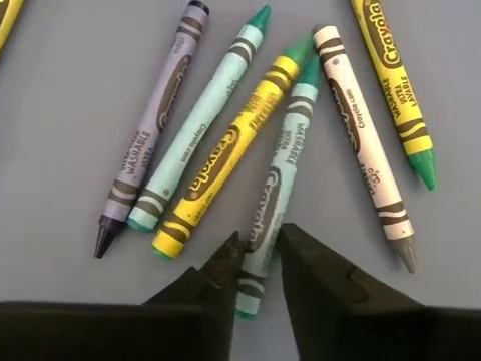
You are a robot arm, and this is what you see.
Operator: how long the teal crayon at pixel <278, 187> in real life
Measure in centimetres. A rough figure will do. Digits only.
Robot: 9
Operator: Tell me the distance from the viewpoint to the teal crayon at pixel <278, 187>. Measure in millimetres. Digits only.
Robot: 104
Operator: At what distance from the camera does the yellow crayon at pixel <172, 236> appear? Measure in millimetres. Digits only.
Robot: 101
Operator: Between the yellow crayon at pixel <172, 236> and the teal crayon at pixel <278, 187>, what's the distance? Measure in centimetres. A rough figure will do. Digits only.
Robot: 4
